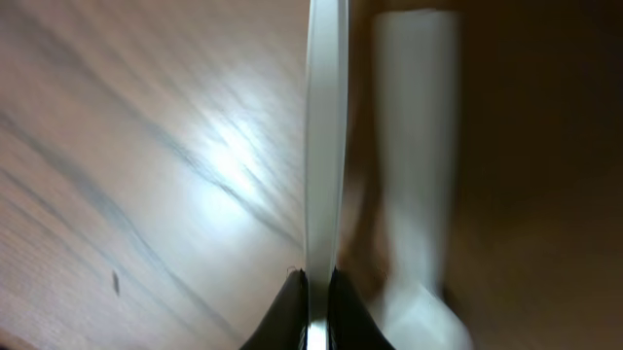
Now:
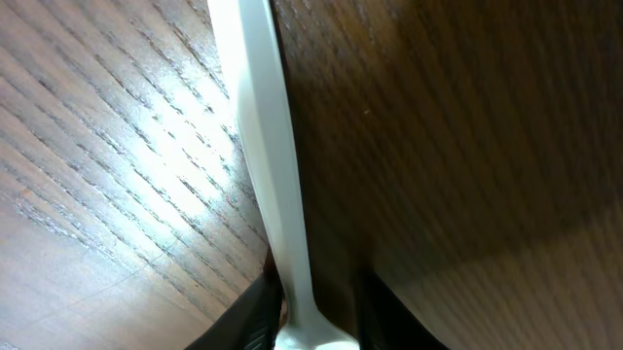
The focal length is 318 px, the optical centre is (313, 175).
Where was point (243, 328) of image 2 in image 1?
on the gripper
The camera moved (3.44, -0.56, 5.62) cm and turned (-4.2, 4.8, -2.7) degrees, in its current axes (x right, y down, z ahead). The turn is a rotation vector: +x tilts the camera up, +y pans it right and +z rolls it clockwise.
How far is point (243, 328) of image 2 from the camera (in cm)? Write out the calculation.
Match in image 1: it moves with the camera, so can't triangulate
Depth by eye ≈ 6.0 cm
